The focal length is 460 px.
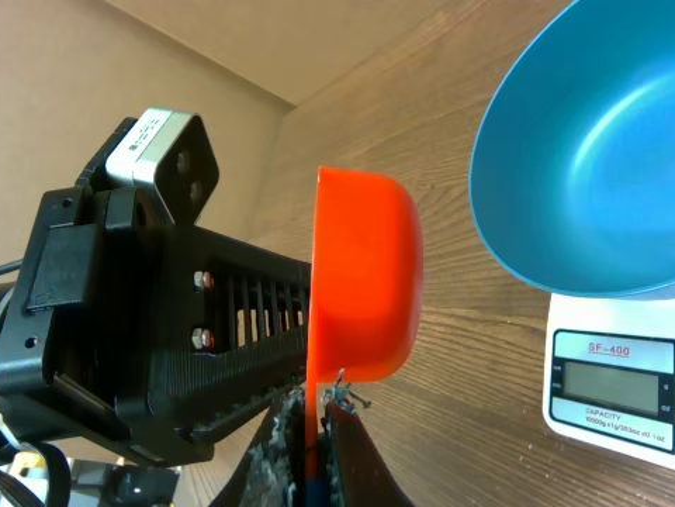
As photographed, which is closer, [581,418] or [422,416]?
[581,418]

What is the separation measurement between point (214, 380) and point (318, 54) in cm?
69.4

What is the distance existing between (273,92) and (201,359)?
0.829 meters

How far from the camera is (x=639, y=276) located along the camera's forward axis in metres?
0.236

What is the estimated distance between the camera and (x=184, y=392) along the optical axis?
122 mm

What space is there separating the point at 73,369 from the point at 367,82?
0.645 meters

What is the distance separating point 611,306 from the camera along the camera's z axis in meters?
0.264

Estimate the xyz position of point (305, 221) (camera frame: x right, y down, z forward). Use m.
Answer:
(-0.050, -0.050, 0.715)

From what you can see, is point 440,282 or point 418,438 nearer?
point 418,438

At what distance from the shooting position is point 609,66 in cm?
26.6

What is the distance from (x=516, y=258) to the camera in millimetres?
243

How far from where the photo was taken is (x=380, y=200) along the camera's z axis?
0.359 ft

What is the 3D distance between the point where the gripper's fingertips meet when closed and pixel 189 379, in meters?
0.048

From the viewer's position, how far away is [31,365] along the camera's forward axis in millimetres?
100

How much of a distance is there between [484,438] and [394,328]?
0.278 metres

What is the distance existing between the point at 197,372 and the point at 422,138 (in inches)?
17.48

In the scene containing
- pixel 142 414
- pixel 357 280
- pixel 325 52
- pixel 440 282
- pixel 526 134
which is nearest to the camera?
pixel 357 280

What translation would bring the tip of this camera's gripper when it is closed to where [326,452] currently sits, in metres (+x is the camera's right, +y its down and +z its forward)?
(0.001, -0.002, -0.021)

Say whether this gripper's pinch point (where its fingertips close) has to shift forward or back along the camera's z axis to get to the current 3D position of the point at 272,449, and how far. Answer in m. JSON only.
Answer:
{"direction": "back", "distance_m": 0.027}

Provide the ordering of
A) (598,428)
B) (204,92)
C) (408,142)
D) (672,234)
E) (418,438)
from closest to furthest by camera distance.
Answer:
(672,234) → (598,428) → (418,438) → (408,142) → (204,92)

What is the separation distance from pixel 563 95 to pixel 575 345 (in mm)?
151

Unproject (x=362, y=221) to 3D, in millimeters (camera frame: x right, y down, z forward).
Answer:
(6, -7, 106)

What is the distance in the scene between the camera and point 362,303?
99 mm

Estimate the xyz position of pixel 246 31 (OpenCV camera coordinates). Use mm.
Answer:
(-143, -348, 707)

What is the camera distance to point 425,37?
22.86 inches

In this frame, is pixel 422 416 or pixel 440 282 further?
pixel 440 282

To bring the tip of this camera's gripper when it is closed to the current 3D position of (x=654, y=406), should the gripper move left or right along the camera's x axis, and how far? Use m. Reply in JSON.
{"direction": "right", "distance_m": 0.165}
